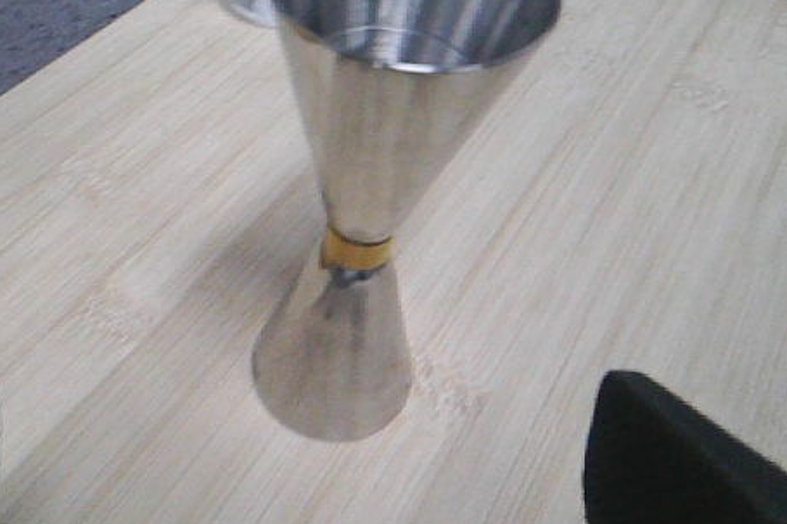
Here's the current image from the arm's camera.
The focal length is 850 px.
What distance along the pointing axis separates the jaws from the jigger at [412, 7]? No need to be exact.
7 centimetres
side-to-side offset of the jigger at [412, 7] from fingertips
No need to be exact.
2 centimetres to the right
